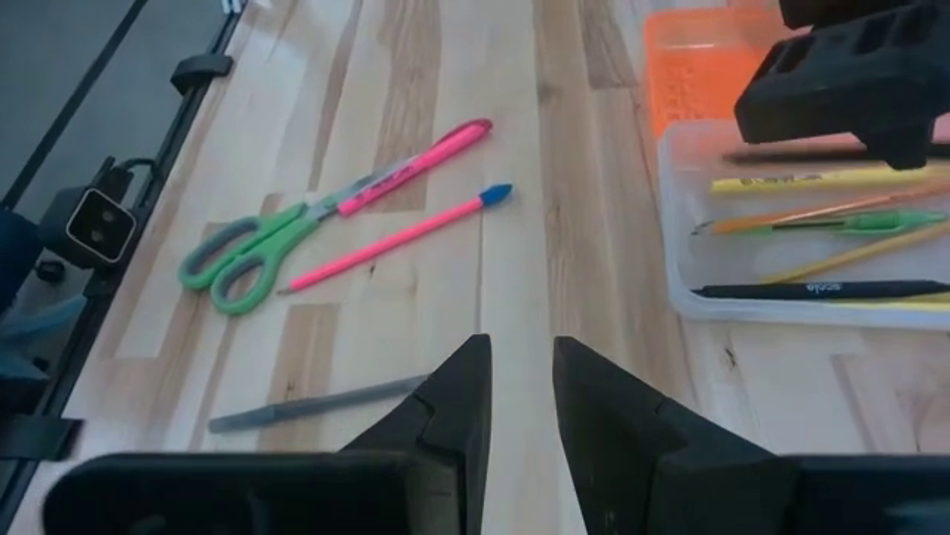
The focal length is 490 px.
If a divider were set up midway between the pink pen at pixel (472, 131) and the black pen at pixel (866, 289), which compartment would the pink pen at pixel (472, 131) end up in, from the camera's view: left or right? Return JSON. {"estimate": "left"}
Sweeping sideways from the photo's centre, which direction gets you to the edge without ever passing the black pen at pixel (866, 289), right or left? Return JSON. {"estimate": "left"}
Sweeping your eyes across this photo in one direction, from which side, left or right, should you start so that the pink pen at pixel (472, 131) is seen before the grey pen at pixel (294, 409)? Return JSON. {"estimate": "right"}
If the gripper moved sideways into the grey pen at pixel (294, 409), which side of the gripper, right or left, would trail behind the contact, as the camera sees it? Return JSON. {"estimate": "right"}
